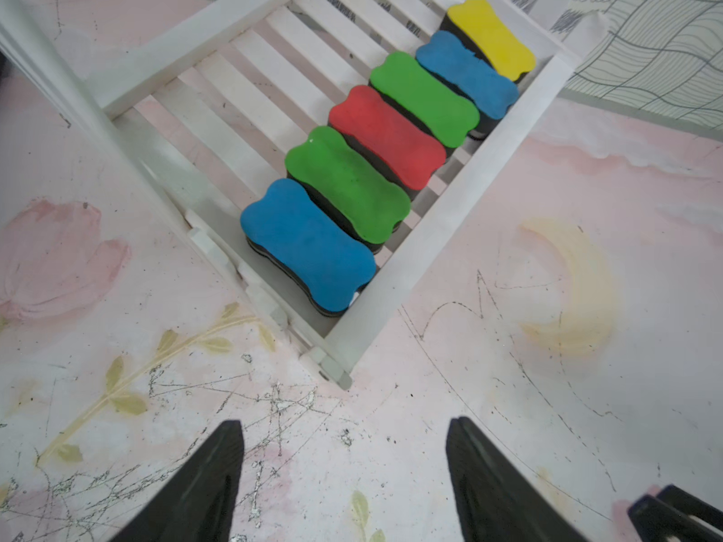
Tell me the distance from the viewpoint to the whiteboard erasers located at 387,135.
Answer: 17.8 centimetres
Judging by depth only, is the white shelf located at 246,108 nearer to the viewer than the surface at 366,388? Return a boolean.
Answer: true
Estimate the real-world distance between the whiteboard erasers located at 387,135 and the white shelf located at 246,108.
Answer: 8.6 centimetres
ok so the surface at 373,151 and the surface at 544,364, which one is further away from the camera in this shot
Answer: the surface at 544,364
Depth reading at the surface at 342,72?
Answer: 19.8 centimetres
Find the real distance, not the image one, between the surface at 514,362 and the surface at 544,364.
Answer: 3.5 centimetres
